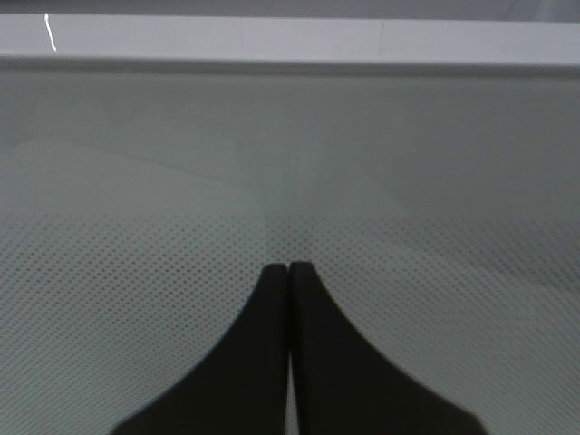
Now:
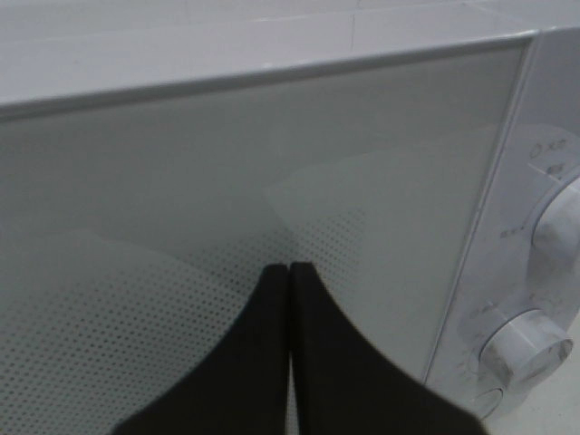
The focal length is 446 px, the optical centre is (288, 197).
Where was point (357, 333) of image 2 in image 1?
on the gripper
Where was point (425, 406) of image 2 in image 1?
on the gripper
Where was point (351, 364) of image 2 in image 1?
on the gripper
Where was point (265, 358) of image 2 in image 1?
on the gripper
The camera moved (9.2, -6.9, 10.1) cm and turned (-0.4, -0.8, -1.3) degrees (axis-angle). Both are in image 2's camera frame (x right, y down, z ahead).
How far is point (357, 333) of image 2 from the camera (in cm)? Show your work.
Match in image 1: it moves with the camera, so can't triangulate
Depth by eye ~ 8.4 cm
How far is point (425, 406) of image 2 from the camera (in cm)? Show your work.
Match in image 1: it moves with the camera, so can't triangulate
Depth by eye ~ 6.0 cm
